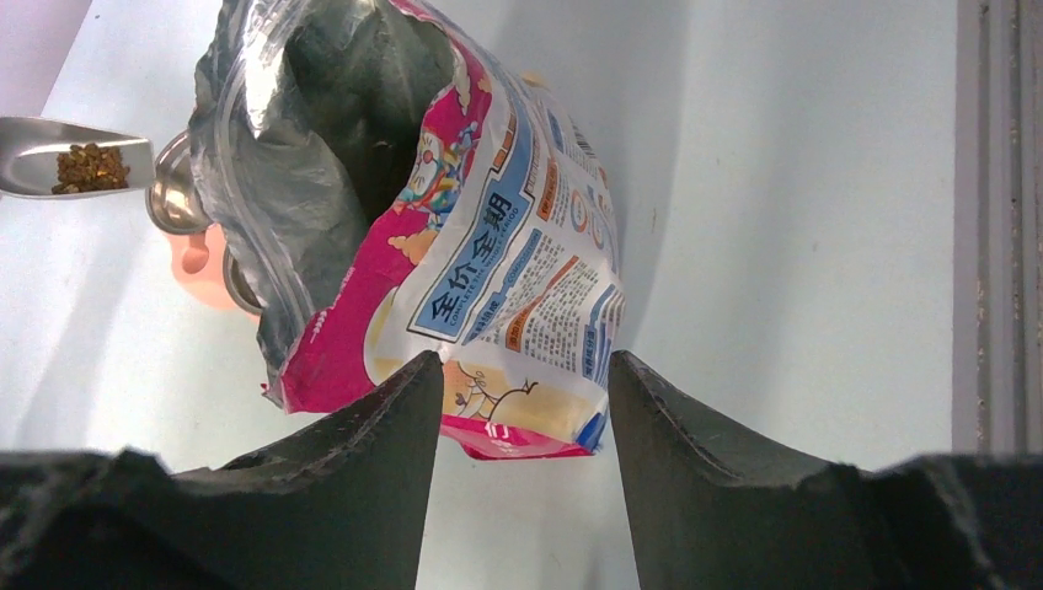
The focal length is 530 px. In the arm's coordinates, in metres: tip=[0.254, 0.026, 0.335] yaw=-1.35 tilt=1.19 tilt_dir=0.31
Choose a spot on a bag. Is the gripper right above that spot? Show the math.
Bag: at (418, 209)
Going straight down, the gripper lands at: (615, 425)
Gap right in the image ≈ -0.046 m
Gap up in the image ≈ 0.064 m
Image right, in the arm's axes = (cos(yaw), sin(yaw)) = (cos(-1.35), sin(-1.35)) = (0.219, -0.976)
Image up, in the arm's axes = (-sin(yaw), cos(yaw)) = (0.976, 0.219)
Move = gap right · image right + gap up · image up = -0.046 · (0.219, -0.976) + 0.064 · (0.976, 0.219) = (0.052, 0.059) m
Goal = tip + move = (0.254, 0.026) + (0.052, 0.059) = (0.306, 0.085) m
Distance to move = √(0.052² + 0.059²) = 0.079 m
Lined up (within 0.02 m)? 0.079 ≥ 0.02, so no
